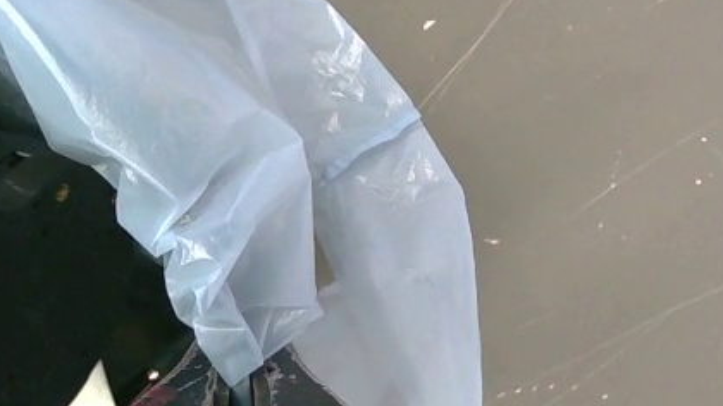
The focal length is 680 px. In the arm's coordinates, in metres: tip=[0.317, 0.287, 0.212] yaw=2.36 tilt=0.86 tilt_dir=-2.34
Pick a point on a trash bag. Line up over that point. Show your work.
Trash bag: pixel (112, 24)
Spot straight below the gripper: (257, 265)
Gap right in the picture ≈ -0.020 m
Gap up in the picture ≈ 0.053 m
Picture right, in the arm's axes = (cos(yaw), sin(yaw)) = (cos(2.36), sin(2.36)) = (-0.710, 0.704)
Picture up, in the arm's axes = (-sin(yaw), cos(yaw)) = (-0.704, -0.710)
Move = gap right × picture right + gap up × picture up = -0.020 × (-0.710, 0.704) + 0.053 × (-0.704, -0.710) = (-0.023, -0.052) m
Goal = tip + move = (0.317, 0.287) + (-0.023, -0.052) = (0.294, 0.235) m
Distance to move = √((-0.023)² + (-0.052)²) = 0.057 m
Lined up to begin with (within 0.02 m)? 0.057 ≥ 0.02, so no
